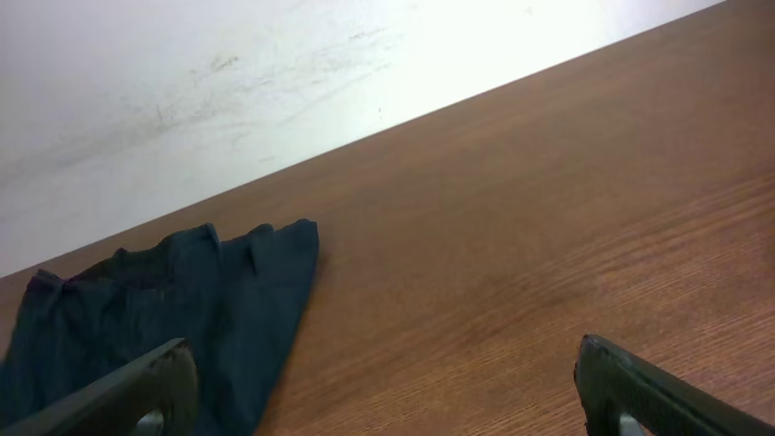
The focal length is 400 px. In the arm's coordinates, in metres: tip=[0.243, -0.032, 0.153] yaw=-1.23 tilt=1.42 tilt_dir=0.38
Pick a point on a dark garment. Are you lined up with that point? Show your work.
Dark garment: pixel (202, 290)
Spot straight below the gripper: below the picture
Error right in the picture ≈ -0.190 m
Error up in the picture ≈ 0.173 m
Picture right, in the arm's axes = (cos(yaw), sin(yaw)) = (cos(-1.23), sin(-1.23)) = (0.334, -0.942)
Picture up, in the arm's axes = (-sin(yaw), cos(yaw)) = (0.942, 0.334)
Move = error right × picture right + error up × picture up = -0.190 × (0.334, -0.942) + 0.173 × (0.942, 0.334) = (0.100, 0.237) m
Target = tip + move = (0.243, -0.032) + (0.100, 0.237) = (0.343, 0.205) m
Length of the move = √(0.100² + 0.237²) = 0.257 m
Lined up (within 0.02 m)? 0.257 ≥ 0.02, so no
